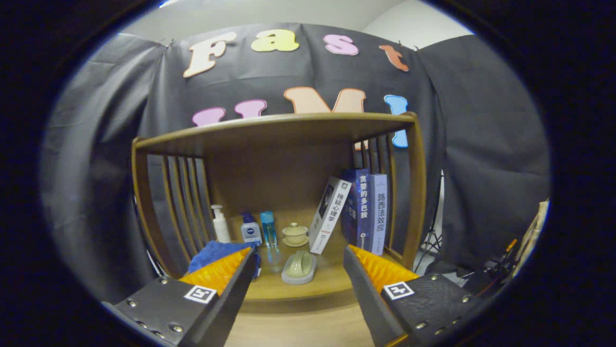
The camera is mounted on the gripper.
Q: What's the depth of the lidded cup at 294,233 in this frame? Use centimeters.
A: Around 49.9 cm
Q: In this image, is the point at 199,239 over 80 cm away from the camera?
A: Nope
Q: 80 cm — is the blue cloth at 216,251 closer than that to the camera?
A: Yep
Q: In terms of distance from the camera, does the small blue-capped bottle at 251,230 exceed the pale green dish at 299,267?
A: Yep
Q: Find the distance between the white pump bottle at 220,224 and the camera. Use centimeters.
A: Around 47.6 cm
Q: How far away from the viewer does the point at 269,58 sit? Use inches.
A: Around 23.7 in
